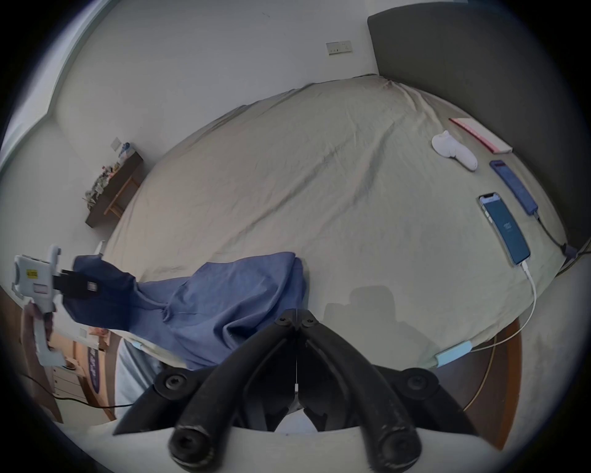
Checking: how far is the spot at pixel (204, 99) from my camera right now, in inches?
Around 38.3 in
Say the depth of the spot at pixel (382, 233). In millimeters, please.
Around 237 mm
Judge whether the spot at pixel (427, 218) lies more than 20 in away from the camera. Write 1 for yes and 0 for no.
0
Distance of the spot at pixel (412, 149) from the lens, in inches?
Around 12.4 in
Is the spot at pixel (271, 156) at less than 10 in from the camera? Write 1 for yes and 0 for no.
0
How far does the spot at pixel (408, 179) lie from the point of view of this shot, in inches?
Around 10.8 in
